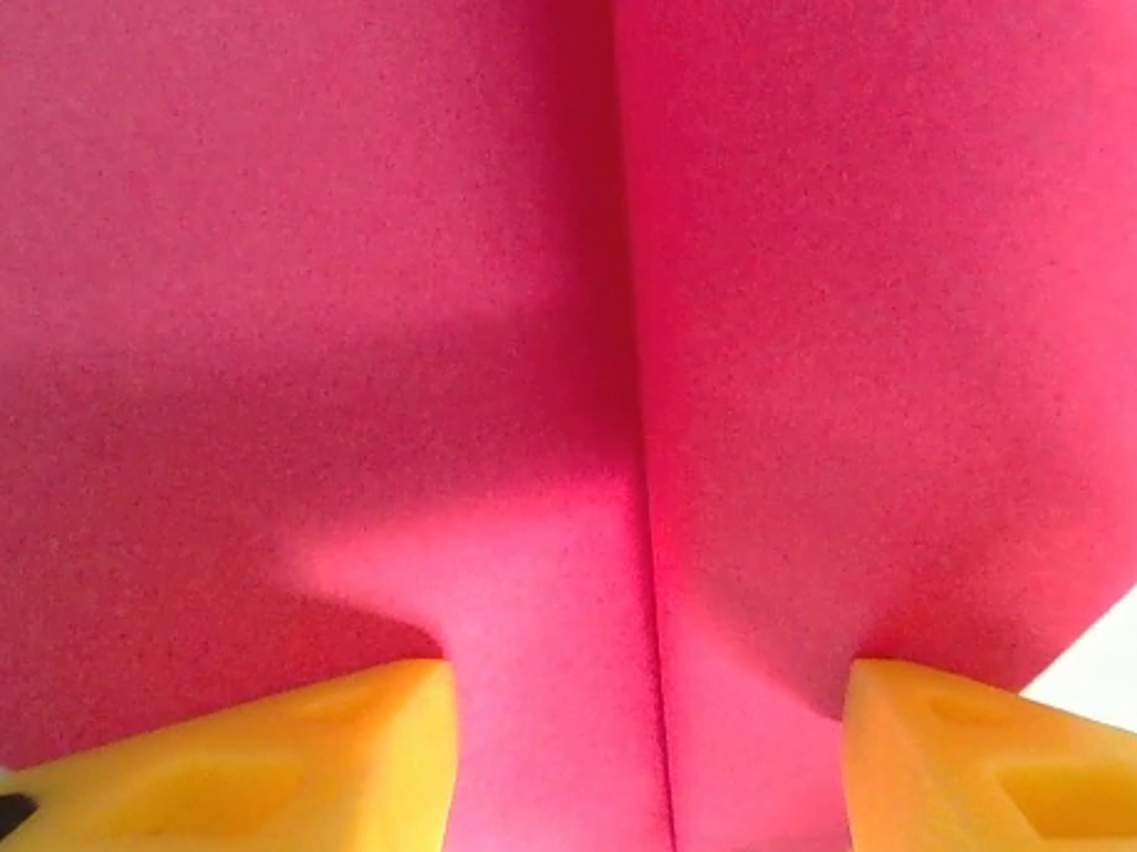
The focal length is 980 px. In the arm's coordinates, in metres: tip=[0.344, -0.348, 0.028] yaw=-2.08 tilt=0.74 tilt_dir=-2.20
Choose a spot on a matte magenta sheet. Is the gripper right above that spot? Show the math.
Matte magenta sheet: at (253, 102)
Going straight down, the gripper lands at: (601, 659)
Error right in the picture ≈ -0.021 m
Error up in the picture ≈ 0.059 m
Picture right, in the arm's axes = (cos(yaw), sin(yaw)) = (cos(-2.08), sin(-2.08)) = (-0.487, -0.873)
Picture up, in the arm's axes = (-sin(yaw), cos(yaw)) = (0.873, -0.487)
Move = error right × picture right + error up × picture up = -0.021 × (-0.487, -0.873) + 0.059 × (0.873, -0.487) = (0.062, -0.010) m
Goal = tip + move = (0.344, -0.348) + (0.062, -0.010) = (0.406, -0.358) m
Distance to move = √(0.062² + (-0.010)²) = 0.063 m
Lined up (within 0.02 m)? 0.063 ≥ 0.02, so no
